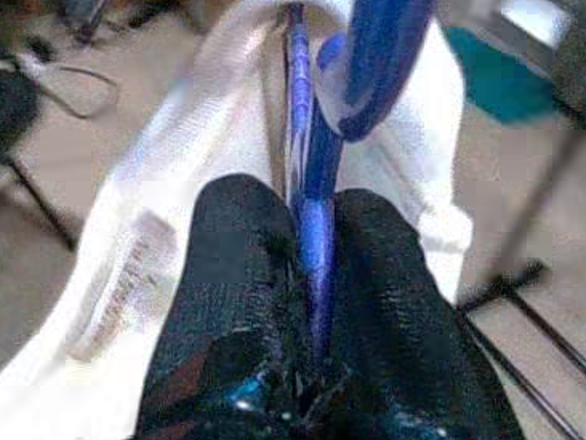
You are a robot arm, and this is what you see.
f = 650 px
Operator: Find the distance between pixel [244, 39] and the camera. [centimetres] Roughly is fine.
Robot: around 12 centimetres
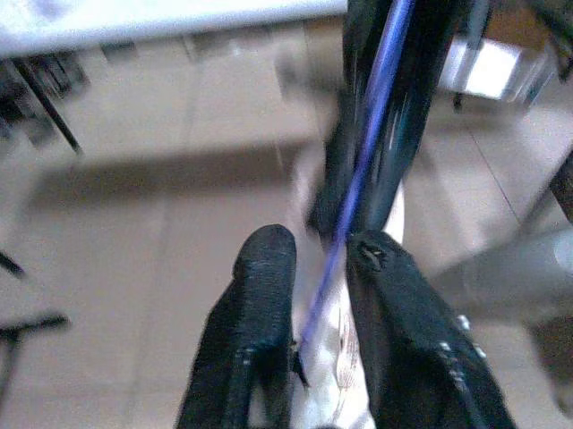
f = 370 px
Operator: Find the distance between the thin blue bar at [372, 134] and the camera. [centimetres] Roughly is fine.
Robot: around 10 centimetres
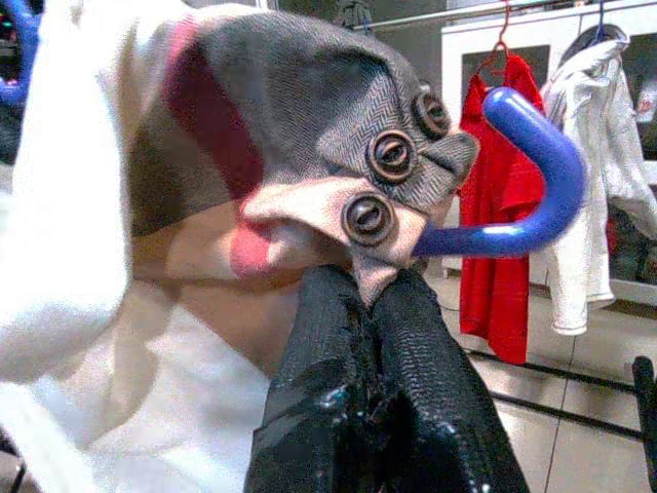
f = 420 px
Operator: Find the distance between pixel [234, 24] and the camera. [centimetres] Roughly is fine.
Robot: around 9 centimetres
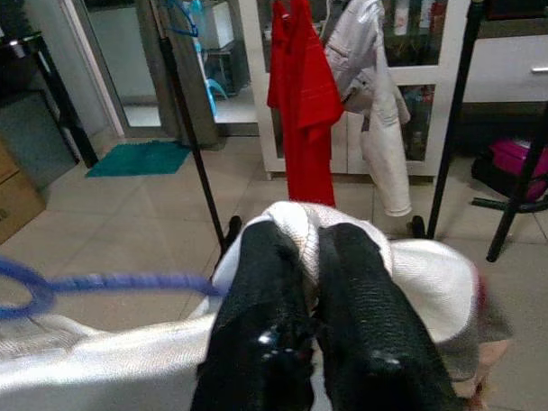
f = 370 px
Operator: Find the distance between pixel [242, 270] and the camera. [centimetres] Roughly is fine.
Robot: around 7 centimetres
